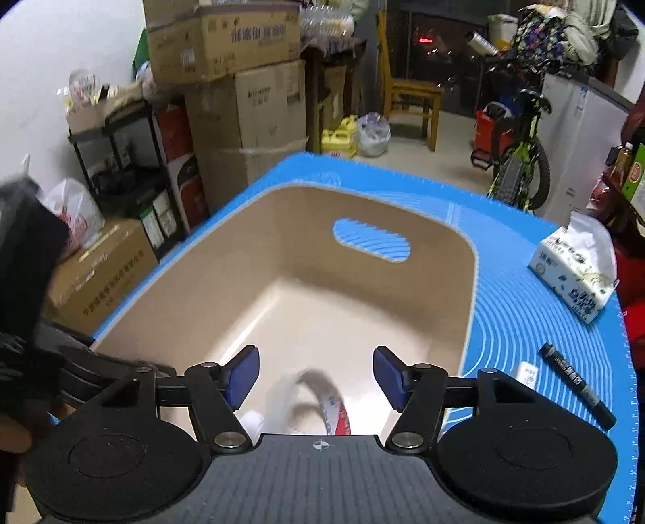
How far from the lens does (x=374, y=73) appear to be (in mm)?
1742

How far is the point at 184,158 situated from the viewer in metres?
0.96

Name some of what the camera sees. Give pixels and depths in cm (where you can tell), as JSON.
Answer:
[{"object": "bin", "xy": [467, 290]}, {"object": "tissue pack", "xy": [572, 270], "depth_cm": 30.1}, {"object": "black marker", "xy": [578, 391]}, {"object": "blue desk mat", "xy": [523, 306], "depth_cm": 32.3}]

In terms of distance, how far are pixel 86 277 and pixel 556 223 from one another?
1911 millimetres

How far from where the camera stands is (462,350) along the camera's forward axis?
157 millimetres

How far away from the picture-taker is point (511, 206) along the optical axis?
53.1cm

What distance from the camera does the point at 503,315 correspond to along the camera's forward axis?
0.32 m

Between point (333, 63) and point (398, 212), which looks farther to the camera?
point (333, 63)

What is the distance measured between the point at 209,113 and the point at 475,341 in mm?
955

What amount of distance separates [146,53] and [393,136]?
5.536 ft

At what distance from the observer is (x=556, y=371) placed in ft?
0.84

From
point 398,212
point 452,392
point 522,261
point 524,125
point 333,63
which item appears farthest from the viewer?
point 333,63

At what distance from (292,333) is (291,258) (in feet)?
0.28

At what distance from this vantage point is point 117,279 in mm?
801

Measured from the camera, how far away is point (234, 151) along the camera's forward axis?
2.893ft

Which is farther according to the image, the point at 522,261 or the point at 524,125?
the point at 524,125

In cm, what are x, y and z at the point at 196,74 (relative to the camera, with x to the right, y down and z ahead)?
(-34.2, -56.7, 62.2)

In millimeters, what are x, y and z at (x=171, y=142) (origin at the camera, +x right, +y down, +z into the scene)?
(-533, -497, 884)
